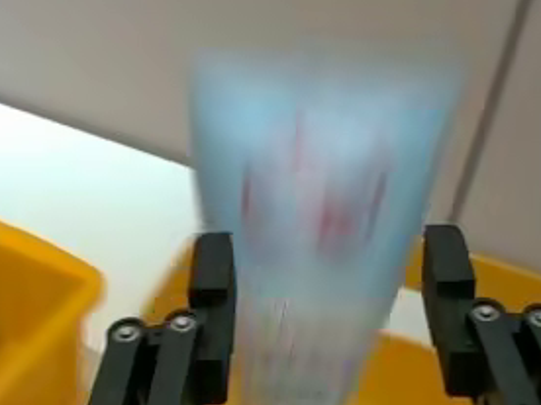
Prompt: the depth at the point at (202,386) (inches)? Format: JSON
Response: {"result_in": 6.0}

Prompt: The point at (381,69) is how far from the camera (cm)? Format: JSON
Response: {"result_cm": 51.1}

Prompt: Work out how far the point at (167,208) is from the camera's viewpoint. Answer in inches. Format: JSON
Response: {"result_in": 21.8}

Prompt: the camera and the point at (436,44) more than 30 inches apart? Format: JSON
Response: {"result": false}

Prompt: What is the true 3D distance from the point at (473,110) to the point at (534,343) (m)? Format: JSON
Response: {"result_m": 0.379}

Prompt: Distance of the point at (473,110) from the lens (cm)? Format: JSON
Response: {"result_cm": 50.6}

